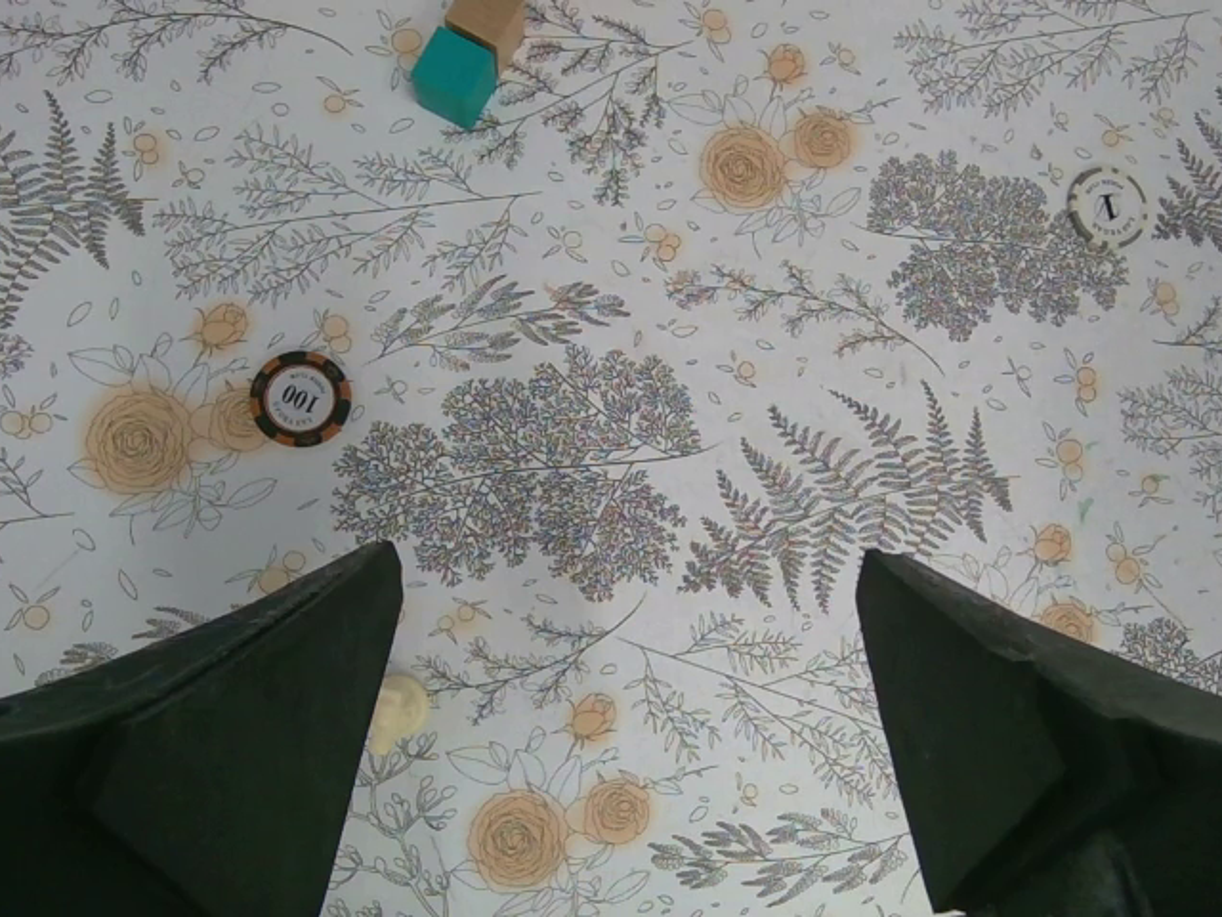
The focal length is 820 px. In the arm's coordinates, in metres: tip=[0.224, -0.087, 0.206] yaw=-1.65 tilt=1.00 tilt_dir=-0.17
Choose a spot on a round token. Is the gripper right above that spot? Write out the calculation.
Round token: pixel (300, 386)
Spot straight below the gripper: (570, 570)
Gap right in the image ~ -0.110 m
Gap up in the image ~ 0.074 m
Image right, in the arm's axes = (cos(yaw), sin(yaw)) = (cos(-1.65), sin(-1.65)) = (-0.079, -0.997)
Image up, in the arm's axes = (-sin(yaw), cos(yaw)) = (0.997, -0.079)
Move = gap right * image right + gap up * image up = -0.110 * (-0.079, -0.997) + 0.074 * (0.997, -0.079) = (0.082, 0.104) m
Goal = tip + move = (0.224, -0.087) + (0.082, 0.104) = (0.306, 0.017) m
Distance to move = sqrt(0.082**2 + 0.104**2) = 0.132 m
Lined up (within 0.02 m)? 0.132 >= 0.02, so no
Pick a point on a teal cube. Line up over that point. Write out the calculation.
Teal cube: pixel (453, 75)
Spot straight below the gripper: (570, 570)
Gap right in the image ~ -0.051 m
Gap up in the image ~ 0.199 m
Image right, in the arm's axes = (cos(yaw), sin(yaw)) = (cos(-1.65), sin(-1.65)) = (-0.079, -0.997)
Image up, in the arm's axes = (-sin(yaw), cos(yaw)) = (0.997, -0.079)
Move = gap right * image right + gap up * image up = -0.051 * (-0.079, -0.997) + 0.199 * (0.997, -0.079) = (0.202, 0.035) m
Goal = tip + move = (0.224, -0.087) + (0.202, 0.035) = (0.426, -0.052) m
Distance to move = sqrt(0.202**2 + 0.035**2) = 0.205 m
Lined up before moving (within 0.02 m)? 0.205 >= 0.02, so no
